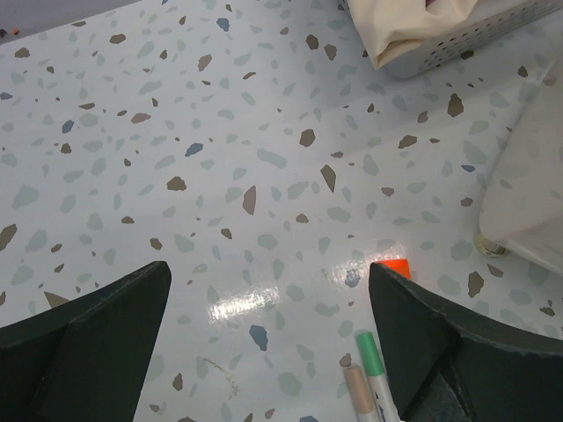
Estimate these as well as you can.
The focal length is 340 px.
end effector lateral offset to the marker at x=368, y=349 = Right: 0.069 meters
